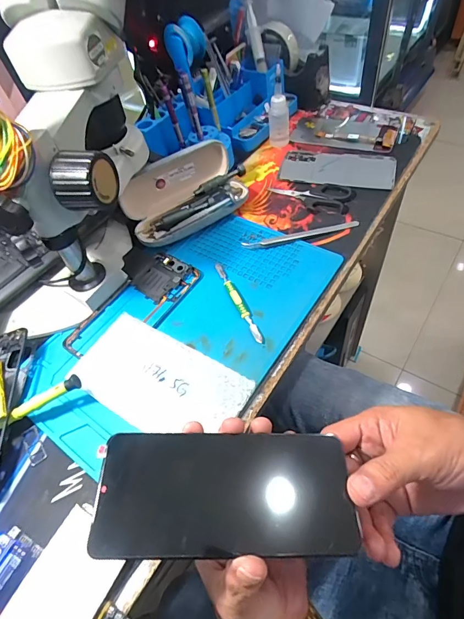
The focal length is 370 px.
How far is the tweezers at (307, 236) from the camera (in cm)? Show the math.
Edge pixels: (244, 247), (359, 224)
True size across the view: about 14.8 cm
Size in pixels = sqrt((359 - 244)^2 + (247 - 224)^2) = 117 px
Depth = focal length * true size / size in pixels = 370 * 14.8 / 117 = 46.8 cm
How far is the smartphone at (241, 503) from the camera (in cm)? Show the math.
Edge pixels: (94, 505), (355, 507)
True size across the view: about 16.6 cm
Size in pixels = sqrt((355 - 94)^2 + (507 - 505)^2) = 261 px
Depth = focal length * true size / size in pixels = 370 * 16.6 / 261 = 23.5 cm
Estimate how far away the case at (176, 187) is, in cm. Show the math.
Edge pixels: (123, 213), (228, 161)
True size across the view: about 15.4 cm
Size in pixels = sqrt((228 - 123)^2 + (213 - 161)^2) = 117 px
Depth = focal length * true size / size in pixels = 370 * 15.4 / 117 = 48.7 cm
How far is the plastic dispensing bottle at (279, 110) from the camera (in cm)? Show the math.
Edge pixels: (278, 63), (278, 147)
True size across the view: about 12.7 cm
Size in pixels = 147 - 63 = 84 px
Depth = focal length * true size / size in pixels = 370 * 12.7 / 84 = 55.9 cm
